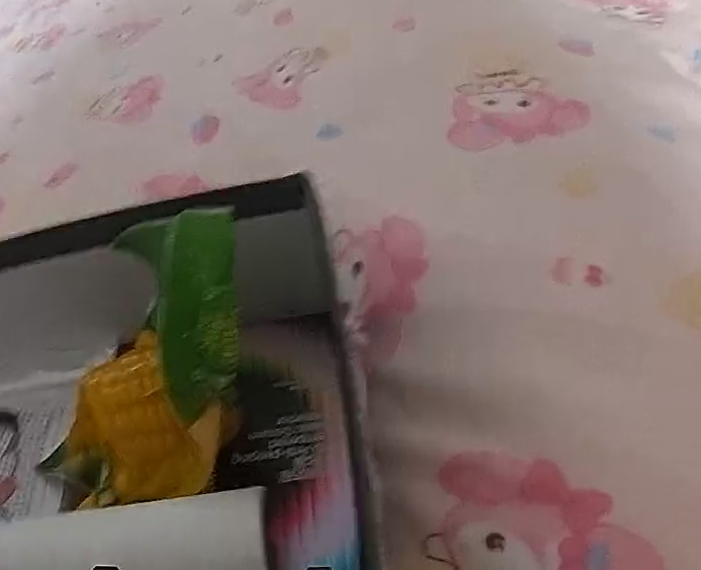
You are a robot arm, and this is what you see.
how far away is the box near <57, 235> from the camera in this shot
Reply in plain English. Its depth is about 25 cm.
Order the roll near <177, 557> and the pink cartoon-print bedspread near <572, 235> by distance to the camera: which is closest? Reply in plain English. The roll is in front.
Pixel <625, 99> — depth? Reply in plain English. 36 cm from the camera.
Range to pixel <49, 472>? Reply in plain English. The camera is 23 cm from pixel <49, 472>.
